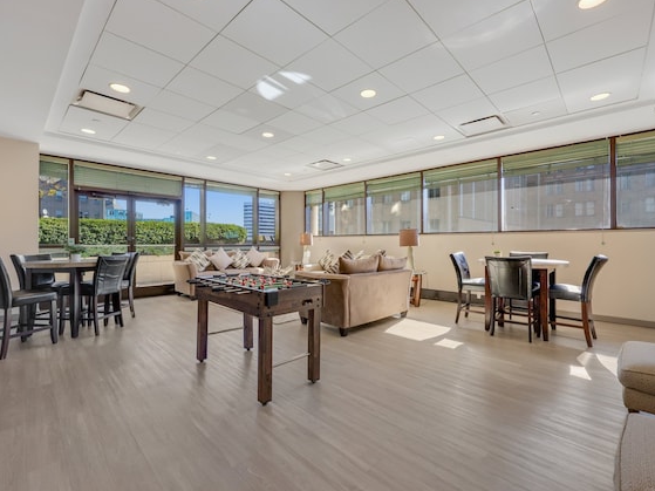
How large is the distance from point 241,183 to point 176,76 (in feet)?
16.2

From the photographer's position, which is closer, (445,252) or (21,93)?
(21,93)

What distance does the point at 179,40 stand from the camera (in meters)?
2.59

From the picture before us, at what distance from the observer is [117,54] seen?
2.77 meters

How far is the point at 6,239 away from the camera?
4620 mm

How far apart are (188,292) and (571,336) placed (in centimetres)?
618

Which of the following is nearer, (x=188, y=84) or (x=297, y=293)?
(x=297, y=293)

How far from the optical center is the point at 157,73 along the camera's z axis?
307 cm

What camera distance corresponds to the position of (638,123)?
4115mm

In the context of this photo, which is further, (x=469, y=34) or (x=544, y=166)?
(x=544, y=166)

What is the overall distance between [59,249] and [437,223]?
7.10 m

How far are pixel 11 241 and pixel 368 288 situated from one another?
5198mm

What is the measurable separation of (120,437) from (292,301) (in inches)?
50.7

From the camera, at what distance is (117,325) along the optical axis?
4295 mm

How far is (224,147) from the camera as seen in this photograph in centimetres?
534

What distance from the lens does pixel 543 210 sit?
5221 mm

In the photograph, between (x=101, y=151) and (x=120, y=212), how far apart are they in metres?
1.36

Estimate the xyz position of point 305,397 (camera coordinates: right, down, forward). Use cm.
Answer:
(-16, 111, 230)

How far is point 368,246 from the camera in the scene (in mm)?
7585

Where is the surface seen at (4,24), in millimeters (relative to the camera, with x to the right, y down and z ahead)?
(-2315, -1588, 2286)

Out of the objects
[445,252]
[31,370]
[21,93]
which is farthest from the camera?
[445,252]

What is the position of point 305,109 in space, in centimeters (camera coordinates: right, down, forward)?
(-27, -167, 387)

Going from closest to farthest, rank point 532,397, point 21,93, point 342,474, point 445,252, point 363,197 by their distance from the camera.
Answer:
point 342,474 < point 532,397 < point 21,93 < point 445,252 < point 363,197
